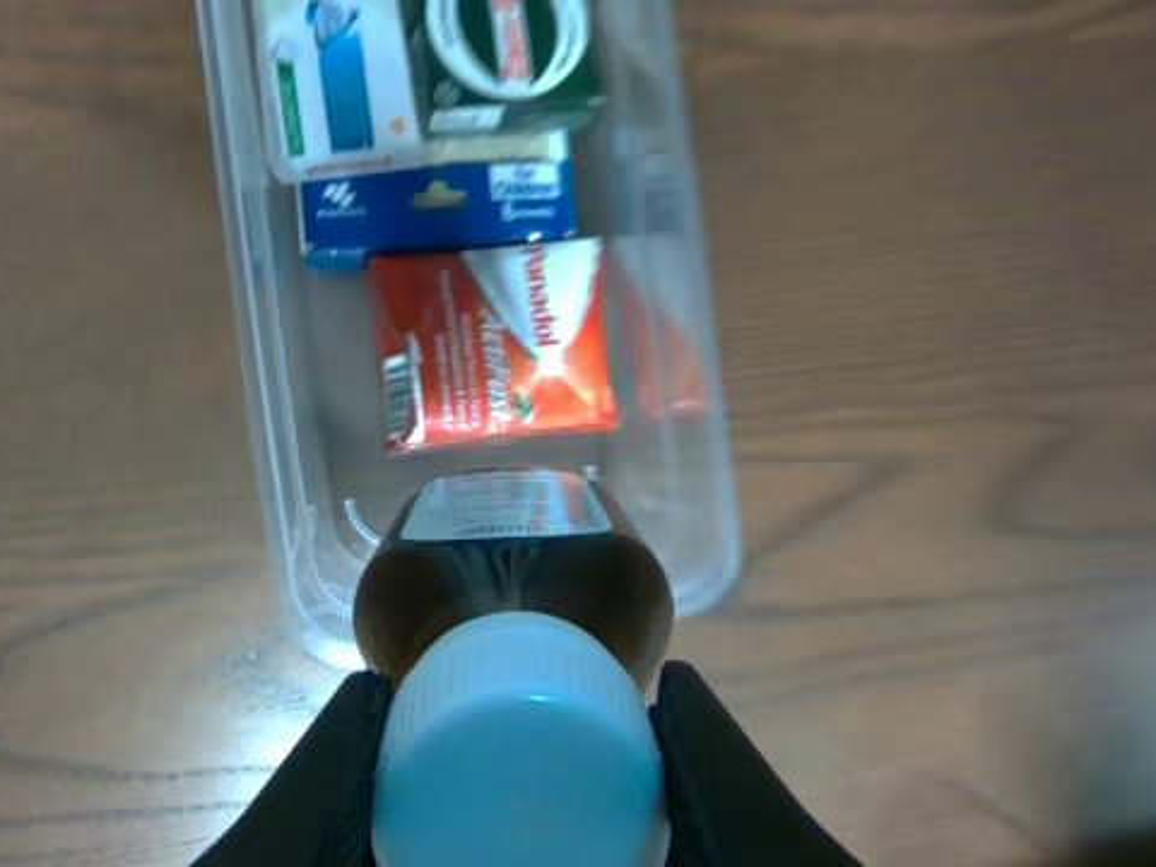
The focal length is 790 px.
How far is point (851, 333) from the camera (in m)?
0.337
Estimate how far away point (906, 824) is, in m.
0.336
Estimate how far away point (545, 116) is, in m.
0.272
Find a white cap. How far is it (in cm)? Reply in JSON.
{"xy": [521, 762], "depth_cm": 7.4}
